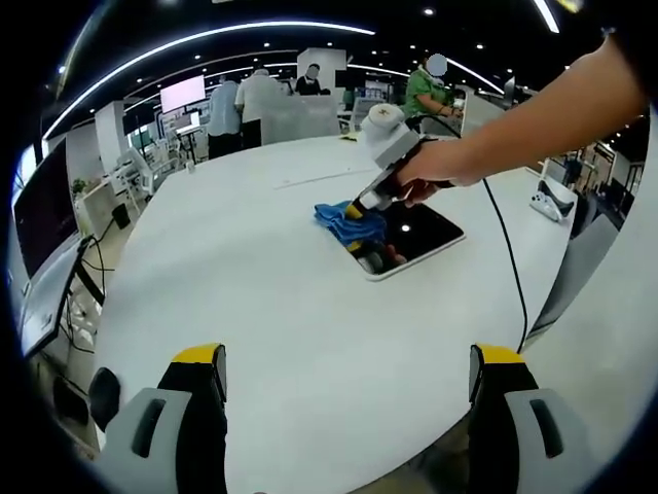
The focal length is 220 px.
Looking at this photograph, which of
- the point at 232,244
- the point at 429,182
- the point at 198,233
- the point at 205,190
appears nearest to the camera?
the point at 429,182

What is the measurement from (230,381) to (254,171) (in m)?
0.656

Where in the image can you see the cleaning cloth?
[348, 224]

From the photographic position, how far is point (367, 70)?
3.714 metres

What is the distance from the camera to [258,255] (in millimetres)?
339

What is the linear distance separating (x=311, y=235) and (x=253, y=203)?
0.675ft

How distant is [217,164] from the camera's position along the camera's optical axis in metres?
0.793

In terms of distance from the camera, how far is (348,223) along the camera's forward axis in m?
0.357

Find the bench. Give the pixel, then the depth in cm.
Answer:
[257, 309], 26.0 cm

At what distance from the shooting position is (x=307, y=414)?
0.165m

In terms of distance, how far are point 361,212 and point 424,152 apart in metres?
0.145

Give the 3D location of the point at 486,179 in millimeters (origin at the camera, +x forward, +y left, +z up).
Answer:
(684, -571, 286)

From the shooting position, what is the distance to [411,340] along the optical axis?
22.8cm

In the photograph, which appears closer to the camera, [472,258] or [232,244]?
[472,258]

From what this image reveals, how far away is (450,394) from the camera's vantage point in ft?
0.562

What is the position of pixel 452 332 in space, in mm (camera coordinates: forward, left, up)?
(230, -137, -99)

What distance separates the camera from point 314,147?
88.0cm

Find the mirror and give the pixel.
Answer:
(427, 232)

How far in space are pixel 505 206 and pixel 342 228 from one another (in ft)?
1.719

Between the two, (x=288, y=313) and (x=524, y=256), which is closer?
(x=288, y=313)
